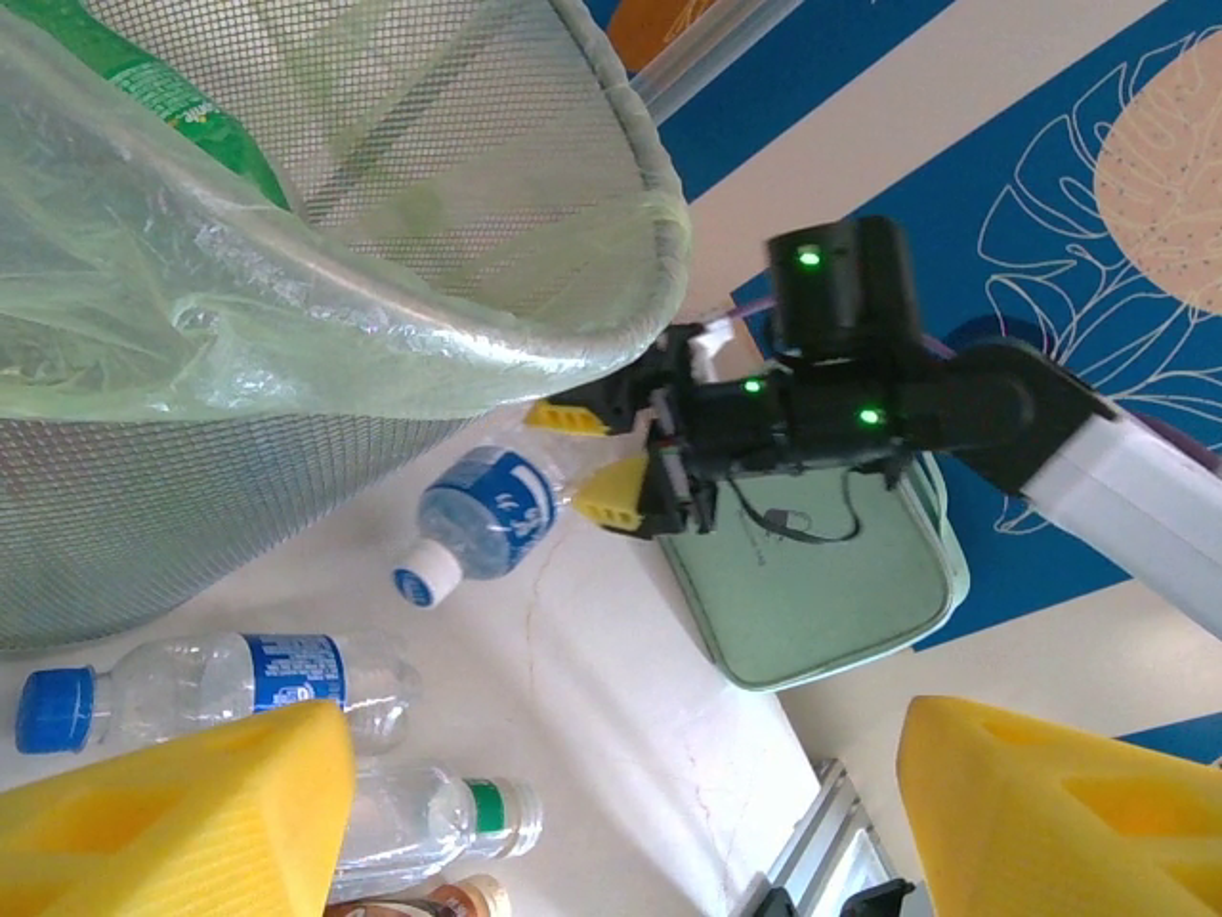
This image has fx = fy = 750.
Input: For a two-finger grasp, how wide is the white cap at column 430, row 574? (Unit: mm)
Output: I'd put it at 32 mm.
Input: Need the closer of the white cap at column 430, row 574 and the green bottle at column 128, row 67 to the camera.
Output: That's the green bottle.
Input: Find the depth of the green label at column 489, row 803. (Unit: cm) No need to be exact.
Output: Roughly 38 cm from the viewpoint.
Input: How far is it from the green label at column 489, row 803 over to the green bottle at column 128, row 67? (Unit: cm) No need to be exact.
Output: About 35 cm, straight-line.
